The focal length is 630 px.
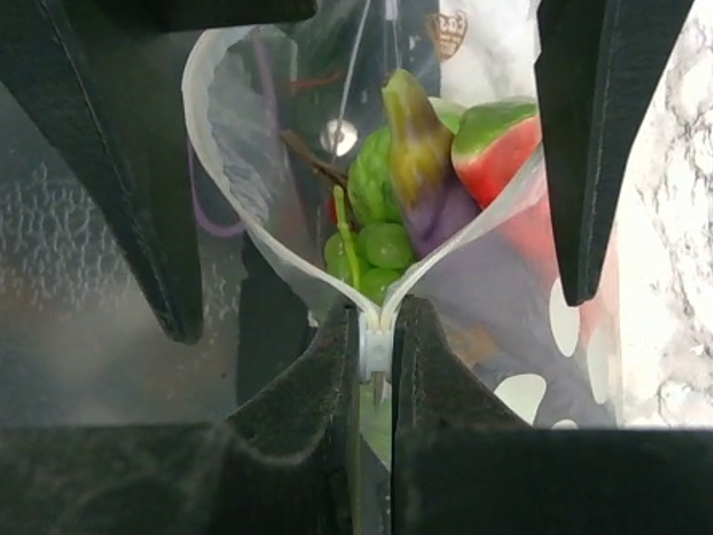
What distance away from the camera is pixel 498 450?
0.03m

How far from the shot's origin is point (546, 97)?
14.6cm

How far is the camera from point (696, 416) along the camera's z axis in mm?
410

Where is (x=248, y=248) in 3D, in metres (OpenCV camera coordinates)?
(-0.083, -0.016, 0.500)

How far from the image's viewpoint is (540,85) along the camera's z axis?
15.0cm

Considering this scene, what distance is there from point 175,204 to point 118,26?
0.131ft

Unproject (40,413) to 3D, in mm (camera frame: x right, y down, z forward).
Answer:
(-245, 113, 523)

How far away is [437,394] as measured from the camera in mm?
86

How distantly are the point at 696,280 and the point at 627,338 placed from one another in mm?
64

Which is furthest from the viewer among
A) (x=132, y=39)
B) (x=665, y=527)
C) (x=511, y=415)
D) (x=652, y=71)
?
(x=132, y=39)

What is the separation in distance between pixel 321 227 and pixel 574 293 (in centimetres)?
13.2

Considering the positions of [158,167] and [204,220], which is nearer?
[158,167]

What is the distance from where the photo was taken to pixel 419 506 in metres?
0.03

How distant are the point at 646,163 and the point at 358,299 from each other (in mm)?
377

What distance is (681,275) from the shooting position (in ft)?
1.39

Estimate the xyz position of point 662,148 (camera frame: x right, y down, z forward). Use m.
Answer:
(0.224, -0.087, 0.437)

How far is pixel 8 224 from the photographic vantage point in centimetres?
55.3

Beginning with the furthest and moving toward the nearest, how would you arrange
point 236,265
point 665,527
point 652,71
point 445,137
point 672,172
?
1. point 236,265
2. point 672,172
3. point 445,137
4. point 652,71
5. point 665,527

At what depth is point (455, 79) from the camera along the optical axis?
479 mm

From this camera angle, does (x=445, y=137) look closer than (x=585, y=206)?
No

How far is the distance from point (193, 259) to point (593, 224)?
0.09m

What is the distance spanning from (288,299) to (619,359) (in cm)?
24.4

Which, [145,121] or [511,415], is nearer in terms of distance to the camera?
[511,415]
